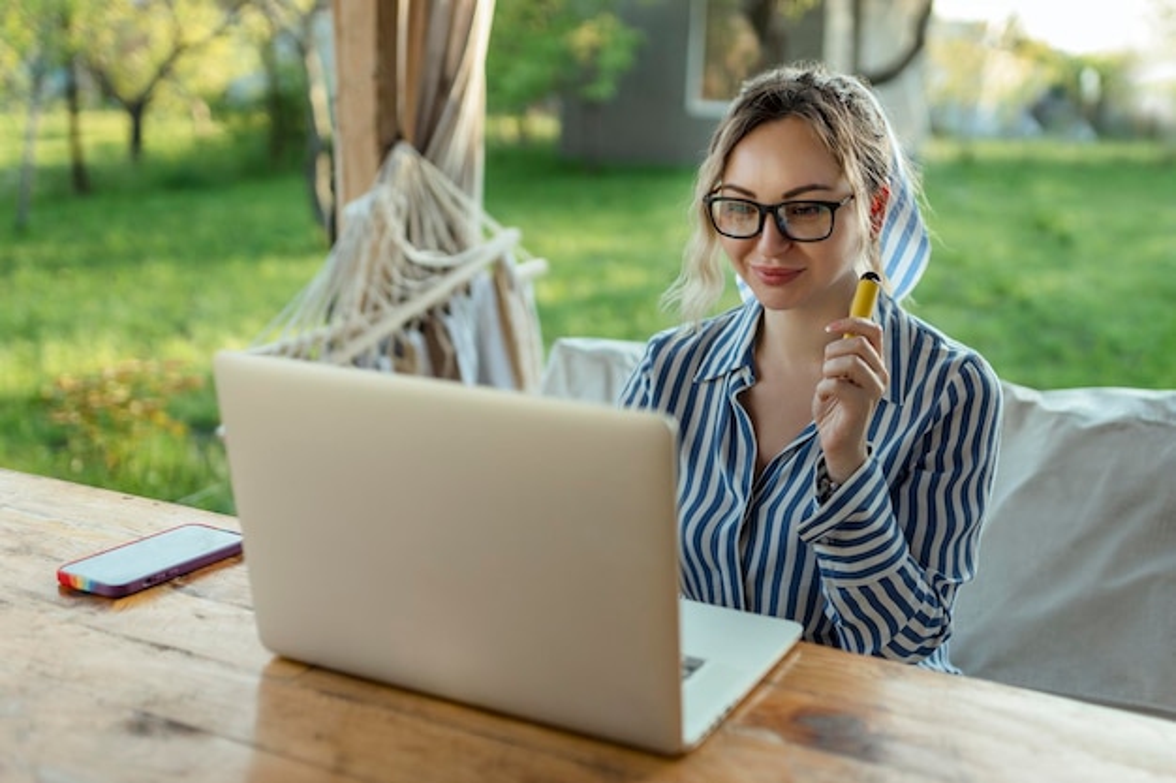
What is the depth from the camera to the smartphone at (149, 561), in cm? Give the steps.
Edge pixels: (66, 588), (235, 532)
True size across the line of sight ≈ 19.9 cm
Size in pixels = √((235 - 66)² + (588 - 532)²) = 178 px
Focal length ≈ 1420 px
Depth = focal length × true size / size in pixels = 1420 × 19.9 / 178 = 158.8 cm
